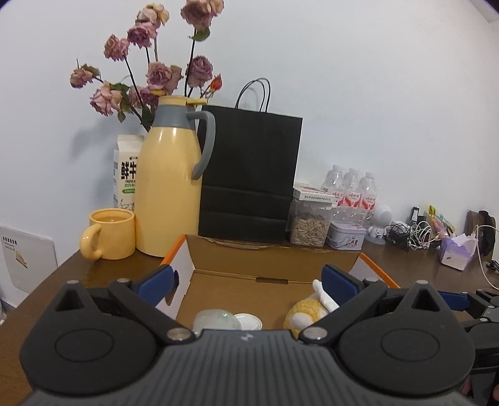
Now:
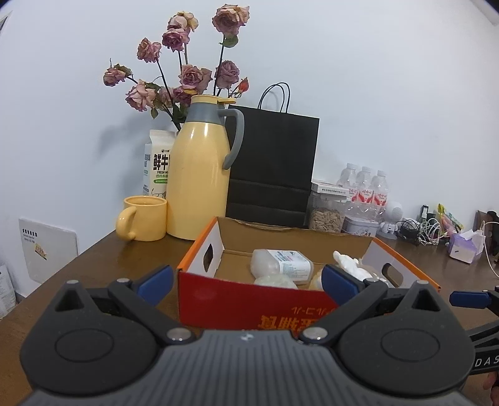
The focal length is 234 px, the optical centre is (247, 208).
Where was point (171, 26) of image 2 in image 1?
[138, 20]
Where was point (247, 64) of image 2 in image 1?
[225, 59]
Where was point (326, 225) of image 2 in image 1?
[309, 234]
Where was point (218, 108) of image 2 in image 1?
[187, 110]
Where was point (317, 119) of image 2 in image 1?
[300, 119]
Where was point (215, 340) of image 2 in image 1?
on the gripper
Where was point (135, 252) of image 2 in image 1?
[101, 273]
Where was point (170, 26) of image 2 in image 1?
[138, 20]
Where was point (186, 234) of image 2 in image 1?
[155, 251]
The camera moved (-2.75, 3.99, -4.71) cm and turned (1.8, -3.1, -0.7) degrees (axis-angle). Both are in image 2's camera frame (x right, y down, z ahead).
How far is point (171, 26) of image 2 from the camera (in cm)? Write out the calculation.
In image 1: (138, 20)
Lens distortion: too large to triangulate
Depth: about 41.4 cm
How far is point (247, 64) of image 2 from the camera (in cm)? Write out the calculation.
In image 1: (225, 59)
Lens distortion: too large to triangulate
Depth: about 65.6 cm
